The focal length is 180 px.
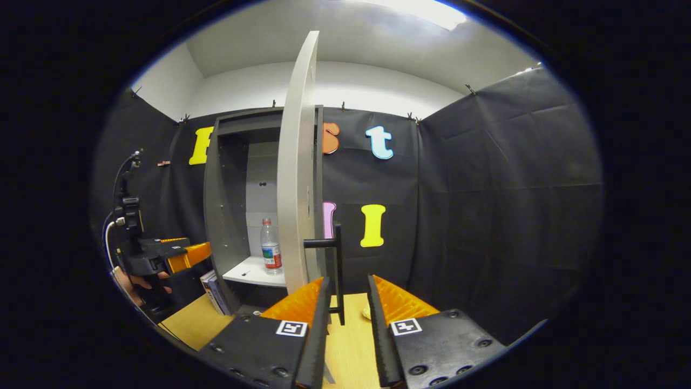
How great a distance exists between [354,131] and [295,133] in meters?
1.089

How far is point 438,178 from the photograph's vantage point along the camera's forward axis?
37.92 inches

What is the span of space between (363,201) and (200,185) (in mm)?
1038

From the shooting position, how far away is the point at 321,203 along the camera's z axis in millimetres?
465

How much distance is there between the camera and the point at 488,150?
0.569 meters

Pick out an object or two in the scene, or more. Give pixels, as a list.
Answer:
- bottle (270, 245)

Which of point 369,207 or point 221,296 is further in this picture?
point 369,207

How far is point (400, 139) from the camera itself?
1.163 metres

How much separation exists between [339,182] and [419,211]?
60.3 cm

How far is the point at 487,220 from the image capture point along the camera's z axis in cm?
59.3

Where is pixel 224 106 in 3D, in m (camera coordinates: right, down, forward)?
(-0.893, -0.769, 0.857)

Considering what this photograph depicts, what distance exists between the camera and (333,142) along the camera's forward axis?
1043 millimetres

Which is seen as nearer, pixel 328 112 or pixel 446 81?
pixel 328 112

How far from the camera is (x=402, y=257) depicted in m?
1.137

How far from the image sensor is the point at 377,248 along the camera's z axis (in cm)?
110.5

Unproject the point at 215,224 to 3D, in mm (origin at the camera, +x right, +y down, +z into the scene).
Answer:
(-420, 94, 431)

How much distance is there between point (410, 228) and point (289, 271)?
3.832 ft

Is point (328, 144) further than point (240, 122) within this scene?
Yes
